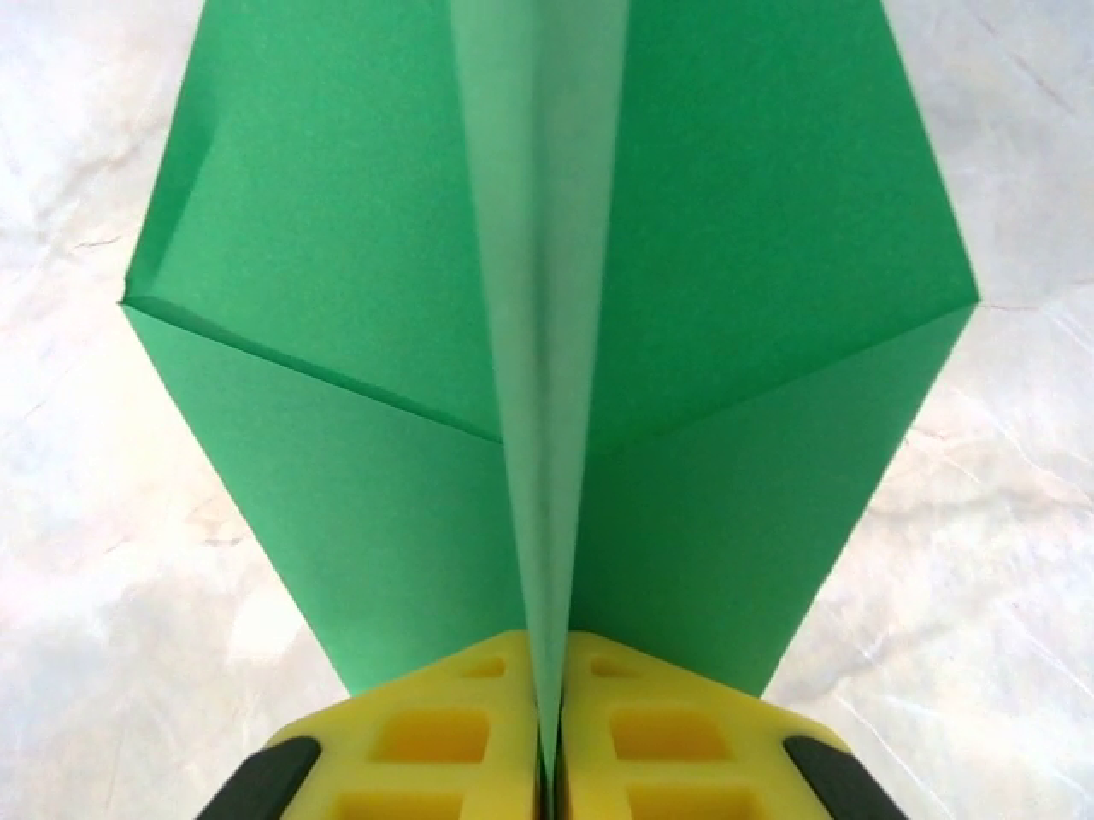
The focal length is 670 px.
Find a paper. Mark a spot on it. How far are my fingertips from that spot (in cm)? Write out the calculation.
Where the fingertips would meet: pixel (549, 665), depth ≈ 9.3 cm
Paper: pixel (525, 299), depth ≈ 7.5 cm
Ahead = object depth − fingertip depth = 7.5 − 9.3 = -1.8 cm
Right of the fingertips ≈ -0.3 cm
Down from the fingertips ≈ -4.8 cm
Straight-line distance = √(ahead² + right² + down²) = √((-1.8)² + (-0.3)² + (-4.8)²) = 5.1 cm
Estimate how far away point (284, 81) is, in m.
0.074
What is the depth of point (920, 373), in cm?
8.0
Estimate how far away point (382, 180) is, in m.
0.074
